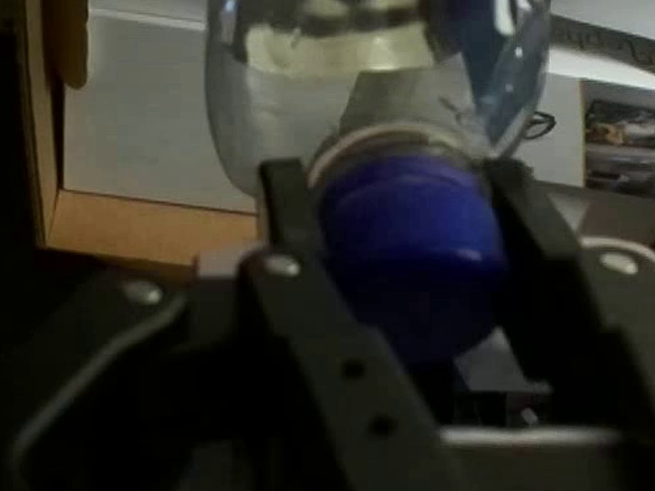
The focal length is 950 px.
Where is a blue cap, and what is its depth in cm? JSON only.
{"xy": [414, 254], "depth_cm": 14.1}
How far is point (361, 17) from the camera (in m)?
0.17
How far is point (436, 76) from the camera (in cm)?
17.4
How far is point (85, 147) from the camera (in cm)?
51.9
